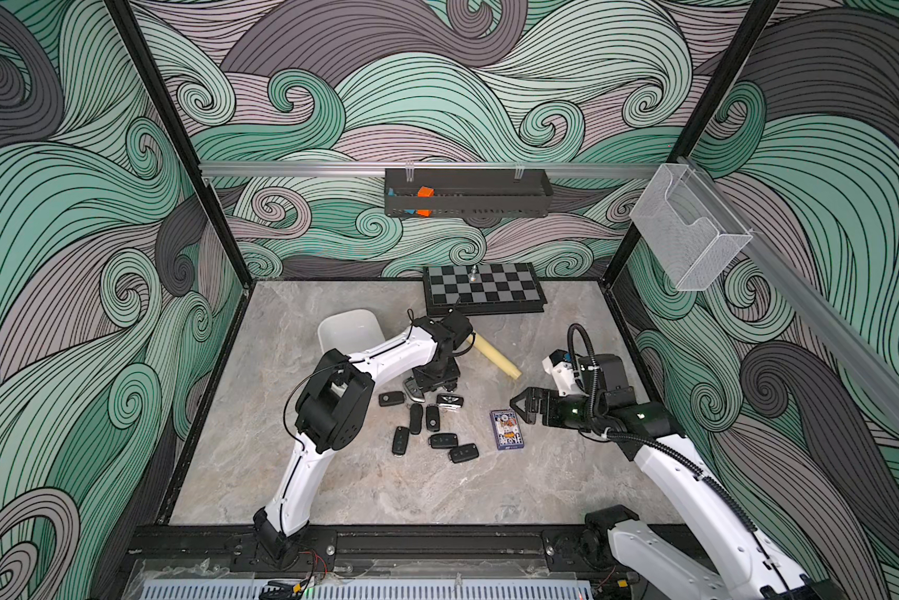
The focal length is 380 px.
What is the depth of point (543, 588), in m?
0.71
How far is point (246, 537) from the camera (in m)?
0.76
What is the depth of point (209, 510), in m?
0.81
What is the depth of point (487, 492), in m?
0.82
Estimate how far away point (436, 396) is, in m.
0.97
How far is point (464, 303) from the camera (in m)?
1.12
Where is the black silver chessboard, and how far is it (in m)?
(460, 289), 1.163 m
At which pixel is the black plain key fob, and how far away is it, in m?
(416, 409), 0.936 m
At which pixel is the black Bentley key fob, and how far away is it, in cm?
(444, 400), 95.2 cm
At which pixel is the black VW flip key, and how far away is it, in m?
(434, 416), 0.925 m
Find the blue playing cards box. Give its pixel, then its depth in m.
(505, 422), 0.903 m
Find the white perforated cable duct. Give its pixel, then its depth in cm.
(450, 593), 70.7 cm
